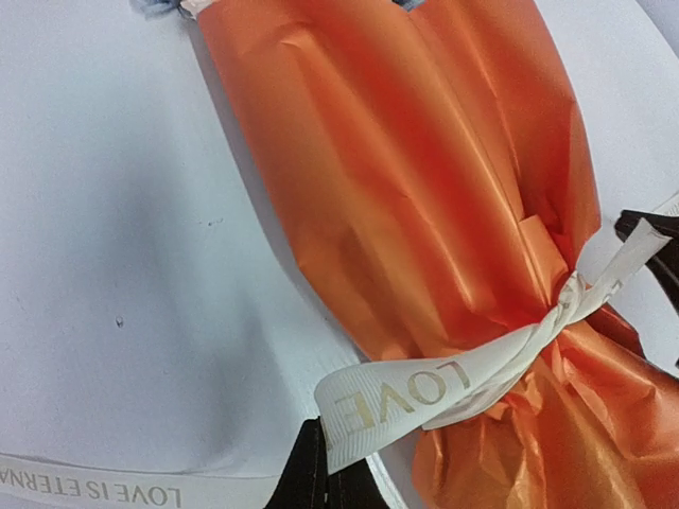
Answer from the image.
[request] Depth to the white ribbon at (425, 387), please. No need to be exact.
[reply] 8 centimetres.
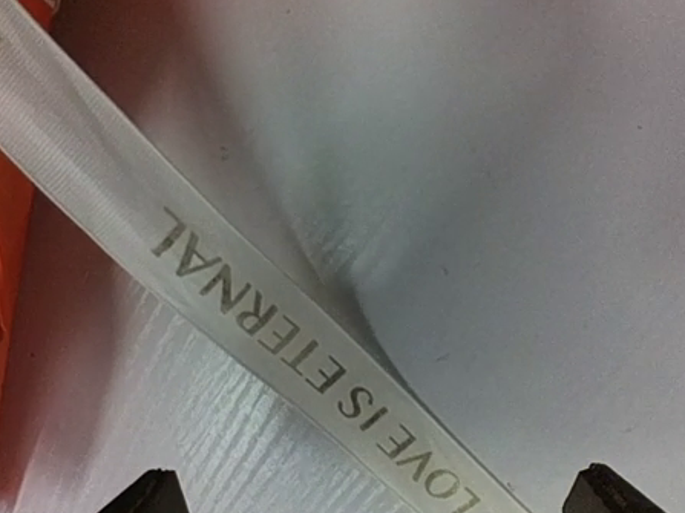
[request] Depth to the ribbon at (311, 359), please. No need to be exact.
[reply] 14 centimetres.
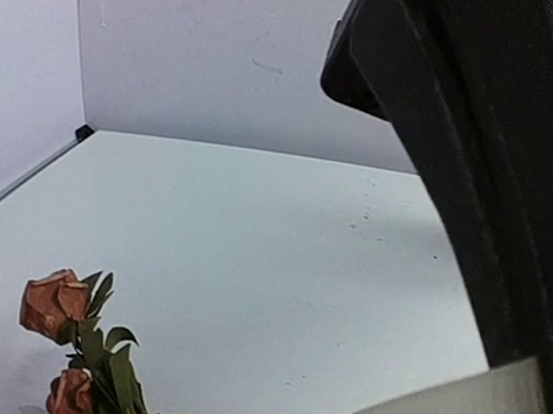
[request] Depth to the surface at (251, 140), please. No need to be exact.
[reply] 67 centimetres.
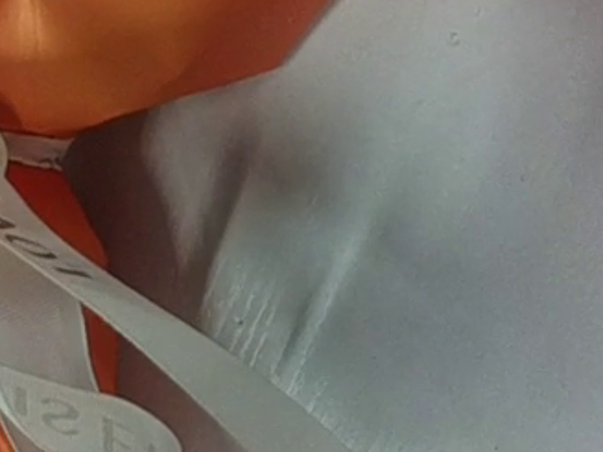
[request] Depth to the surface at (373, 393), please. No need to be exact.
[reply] 16 centimetres.
